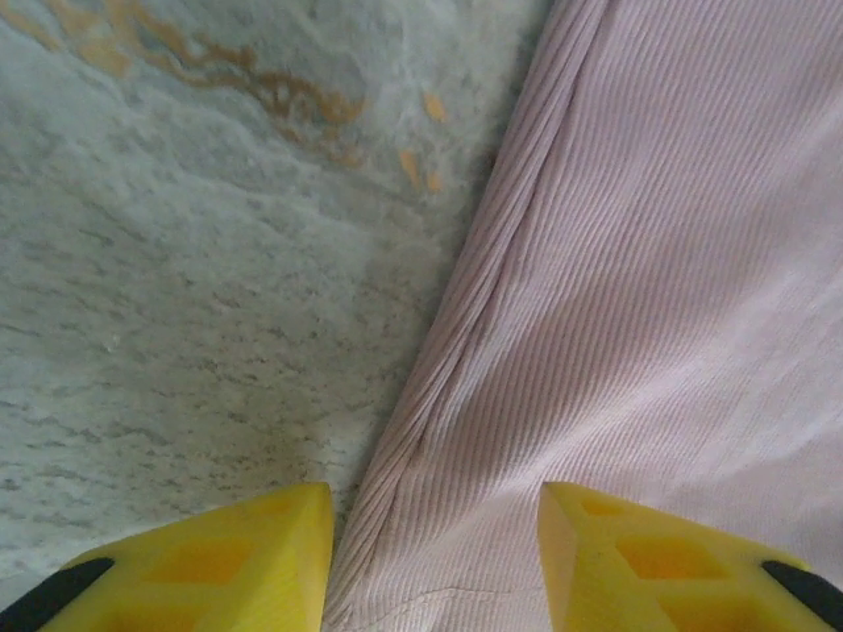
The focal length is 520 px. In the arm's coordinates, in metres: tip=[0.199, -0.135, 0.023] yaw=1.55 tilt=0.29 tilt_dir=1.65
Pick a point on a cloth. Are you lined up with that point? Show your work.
Cloth: pixel (634, 342)
Where the gripper would land: (420, 473)
Offset right in the image ≈ 0.044 m
Offset up in the image ≈ 0.023 m
Image right, in the arm's axes = (cos(yaw), sin(yaw)) = (cos(1.55), sin(1.55)) = (0.021, 1.000)
Image up, in the arm's axes = (-sin(yaw), cos(yaw)) = (-1.000, 0.021)
Move = offset right × image right + offset up × image up = 0.044 × (0.021, 1.000) + 0.023 × (-1.000, 0.021) = (-0.022, 0.044) m
New position = tip + move = (0.199, -0.135) + (-0.022, 0.044) = (0.177, -0.091) m
Distance to move = √((-0.022)² + 0.044²) = 0.049 m
Lined up (within 0.02 m)? 0.049 ≥ 0.02, so no
